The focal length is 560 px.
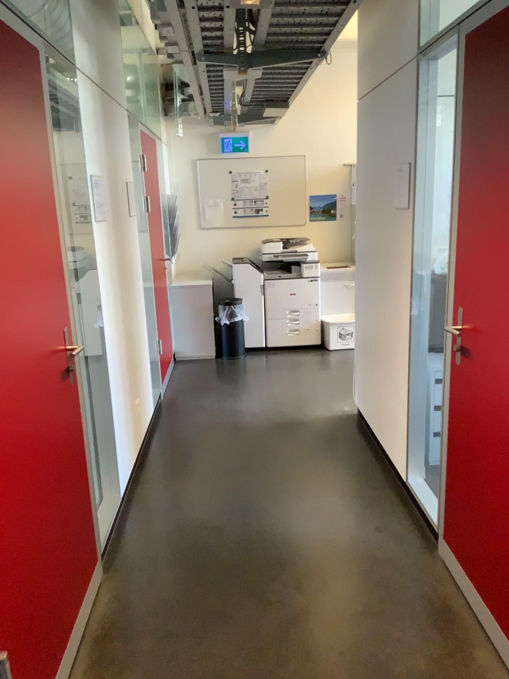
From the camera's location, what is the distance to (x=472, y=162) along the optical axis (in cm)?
194

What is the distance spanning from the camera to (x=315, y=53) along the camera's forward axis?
3.05m

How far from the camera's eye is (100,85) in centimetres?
280

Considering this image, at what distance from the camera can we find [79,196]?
2.37 metres

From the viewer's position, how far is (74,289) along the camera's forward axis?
225 centimetres

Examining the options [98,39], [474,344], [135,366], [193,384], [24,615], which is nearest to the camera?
[24,615]

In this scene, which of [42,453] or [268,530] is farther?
[268,530]

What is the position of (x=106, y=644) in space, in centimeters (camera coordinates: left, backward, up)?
(54, -206, -114)

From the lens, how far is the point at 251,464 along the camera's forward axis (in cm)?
342

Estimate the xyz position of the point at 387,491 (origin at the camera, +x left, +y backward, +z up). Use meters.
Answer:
(-0.72, -3.05, -0.86)

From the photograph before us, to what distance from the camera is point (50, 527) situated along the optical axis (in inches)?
71.6

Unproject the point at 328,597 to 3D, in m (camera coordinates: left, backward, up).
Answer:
(-0.30, -2.26, -1.06)

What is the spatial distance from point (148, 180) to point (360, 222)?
1.85 m

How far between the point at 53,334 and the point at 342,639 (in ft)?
4.92

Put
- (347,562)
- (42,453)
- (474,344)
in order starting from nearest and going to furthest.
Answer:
(42,453) < (474,344) < (347,562)

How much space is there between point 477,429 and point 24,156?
1787mm

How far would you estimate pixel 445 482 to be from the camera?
2254mm

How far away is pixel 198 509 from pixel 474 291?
1773 millimetres

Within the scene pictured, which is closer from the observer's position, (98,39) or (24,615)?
(24,615)

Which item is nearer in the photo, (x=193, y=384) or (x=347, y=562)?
(x=347, y=562)

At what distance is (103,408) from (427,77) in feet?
7.02

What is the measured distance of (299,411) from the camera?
167 inches

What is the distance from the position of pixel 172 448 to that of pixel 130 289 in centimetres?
107
